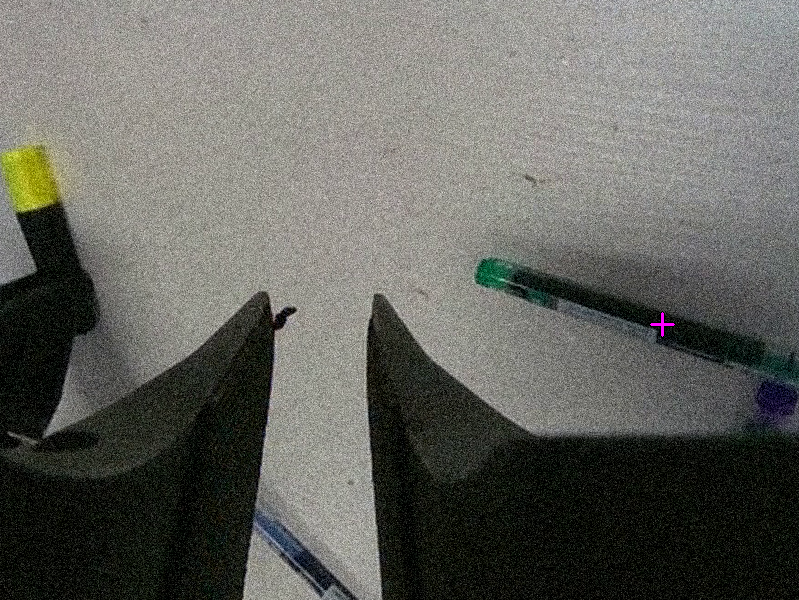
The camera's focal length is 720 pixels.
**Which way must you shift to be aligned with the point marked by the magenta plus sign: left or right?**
Pretty sure it's right.

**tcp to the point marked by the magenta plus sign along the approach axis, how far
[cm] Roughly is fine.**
That'd be 3 cm.

